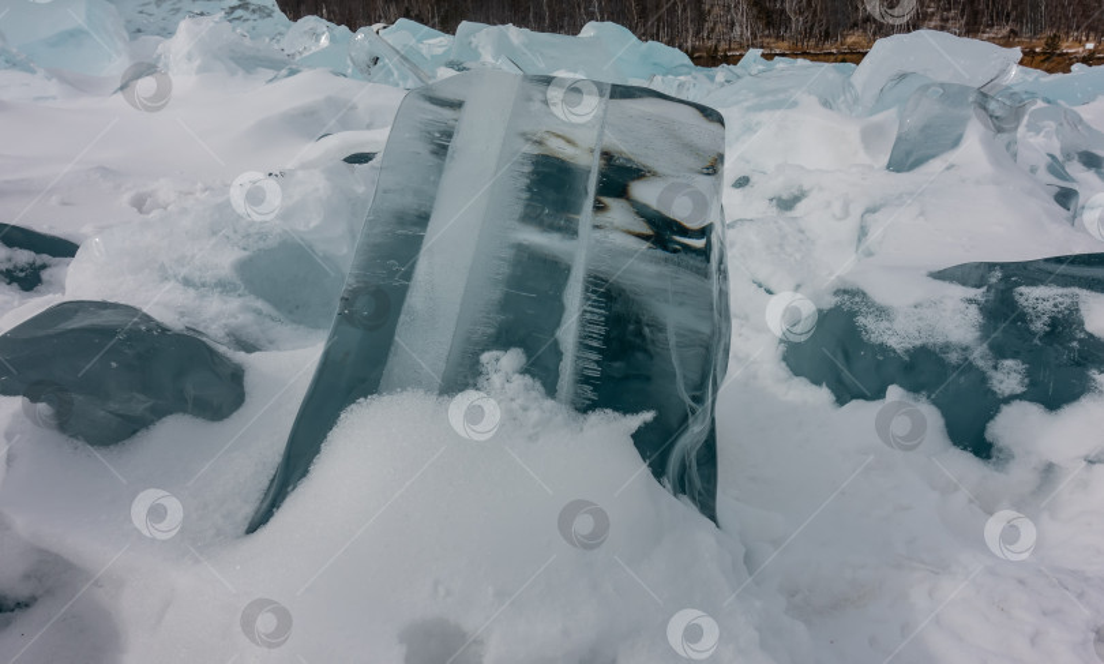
The distance from the camera to the blue ice shard near x=540, y=262 is 5 feet.
Looking through the camera, the surface at x=62, y=338 is about 5 feet away.
The camera sees the surface at x=635, y=198 at a depth of 5 feet.
The surface at x=308, y=435 and the surface at x=635, y=198 sit about 2 feet from each other.
In camera coordinates, the surface at x=0, y=396 has a depth of 4 feet.
The depth at the surface at x=308, y=435 is 4 feet.
